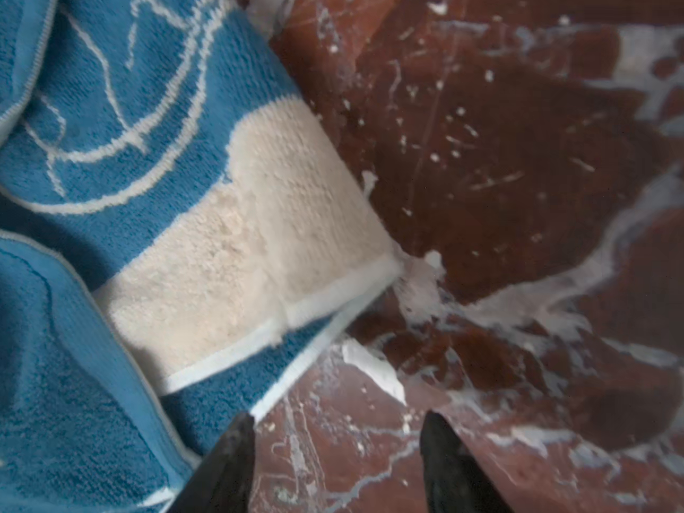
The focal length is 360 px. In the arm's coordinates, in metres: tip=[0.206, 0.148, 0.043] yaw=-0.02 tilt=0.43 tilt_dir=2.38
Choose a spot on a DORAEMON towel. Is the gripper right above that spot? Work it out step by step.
DORAEMON towel: at (85, 96)
Spot straight below the gripper: (359, 363)
Offset right in the image ~ -0.093 m
Offset up in the image ~ 0.085 m
Image right, in the arm's axes = (cos(yaw), sin(yaw)) = (cos(-0.02), sin(-0.02)) = (1.000, -0.020)
Image up, in the arm's axes = (-sin(yaw), cos(yaw)) = (0.020, 1.000)
Move = offset right * image right + offset up * image up = -0.093 * (1.000, -0.020) + 0.085 * (0.020, 1.000) = (-0.091, 0.087) m
Target = tip + move = (0.206, 0.148) + (-0.091, 0.087) = (0.115, 0.235) m
Distance to move = sqrt((-0.091)**2 + 0.087**2) = 0.126 m
Lined up (within 0.02 m)? 0.126 >= 0.02, so no
